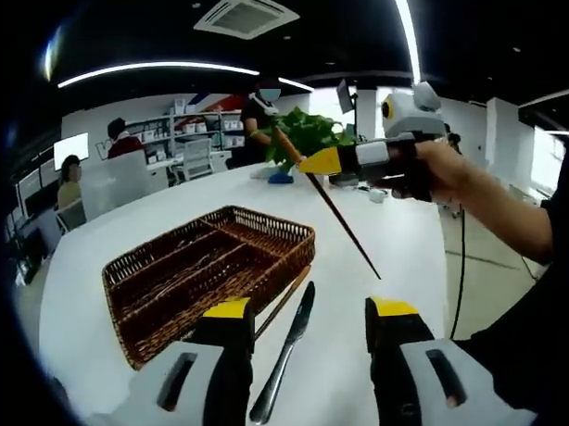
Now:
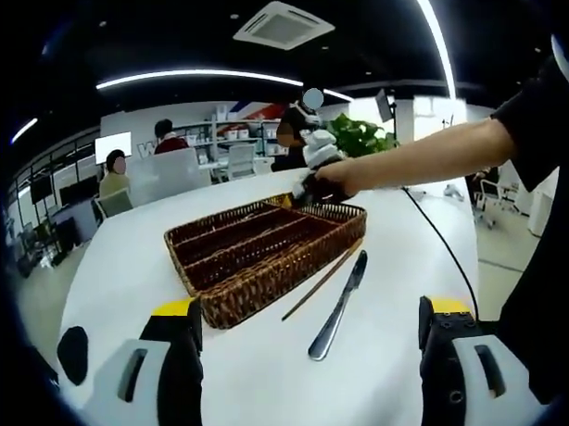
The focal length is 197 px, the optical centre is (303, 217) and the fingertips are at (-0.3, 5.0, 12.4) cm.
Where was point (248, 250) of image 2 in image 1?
[180, 293]
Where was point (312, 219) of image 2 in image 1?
[251, 247]
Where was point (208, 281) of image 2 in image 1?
[145, 335]
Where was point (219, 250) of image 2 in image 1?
[152, 293]
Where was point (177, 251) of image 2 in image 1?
[113, 295]
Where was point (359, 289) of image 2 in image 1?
[303, 338]
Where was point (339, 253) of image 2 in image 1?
[283, 287]
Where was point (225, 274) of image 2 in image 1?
[162, 322]
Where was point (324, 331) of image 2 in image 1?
[266, 391]
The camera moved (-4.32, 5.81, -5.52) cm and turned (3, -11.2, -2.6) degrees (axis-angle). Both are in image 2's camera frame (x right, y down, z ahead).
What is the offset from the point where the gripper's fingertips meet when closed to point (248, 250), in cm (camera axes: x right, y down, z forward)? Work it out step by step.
Same point in image 1: (180, 293)
Lens distortion: too large to triangulate
Depth by eye ≈ 29.1 cm
Right of the camera ≈ -8.4 cm
Down from the camera ≈ 5.0 cm
Offset = (right, down, depth) − fingertips = (-8.4, 5.0, 29.1) − (-0.3, 5.0, 12.4) = (-8.1, 0.0, 16.7) cm
Would the fingertips close on that exact spot? no
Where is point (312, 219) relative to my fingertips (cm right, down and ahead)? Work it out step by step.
Same point in image 1: (251, 247)
Lens distortion: small
Corrected for the turn = (251, 247) rotated by (-3, 11.2, 2.6) degrees = (289, 255)
Shift in y = 255 − 219 = 36 px
Pixels from centre = 255 − 217 = 38 px
Depth = (focal length × move down − pixels from centre × move ahead) / shift = (197 × 5.81 − 38 × (-5.52)) / 36 = (1144.57 − (-209.76)) / 36 = 1354.33 / 36 = 37.6 cm
Right of the camera = (x − centre x) × depth / focal length = (312 − 303) × 37.6 / 197 = 1.7 cm
Down from the camera = (y − centre y) × depth / focal length = (219 − 217) × 37.6 / 197 = 0.4 cm
Offset = (right, down, depth) − fingertips = (1.7, 0.4, 37.6) − (-0.3, 5.0, 12.4) = (2.0, -4.6, 25.2) cm
Would the fingertips close on that exact spot? no
